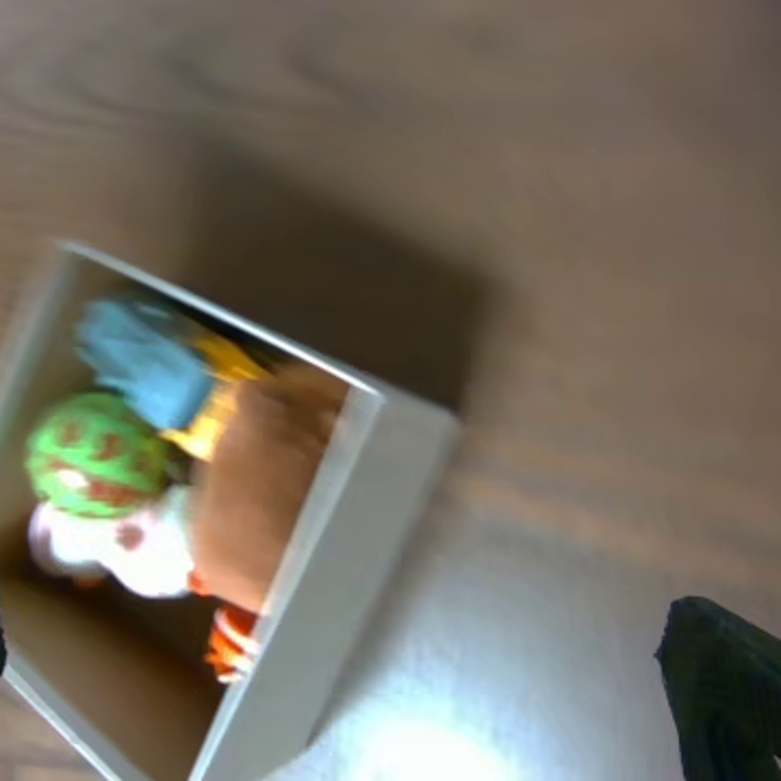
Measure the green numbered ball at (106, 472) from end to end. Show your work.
Real size ≈ 6.2 cm
Edge pixels: (47, 417), (142, 506)
Size in pixels = √((142 - 47)² + (506 - 417)²) = 130 px
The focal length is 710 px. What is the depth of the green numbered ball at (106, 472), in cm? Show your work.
Depth = focal length · real size / size in pixels = 710 · 6.2 / 130 = 33.9 cm
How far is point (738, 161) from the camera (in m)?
0.297
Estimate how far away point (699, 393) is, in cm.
29.2
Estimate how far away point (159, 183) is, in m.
0.447
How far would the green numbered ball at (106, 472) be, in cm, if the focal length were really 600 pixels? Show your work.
Depth = focal length · real size / size in pixels = 600 · 6.2 / 130 = 28.6 cm
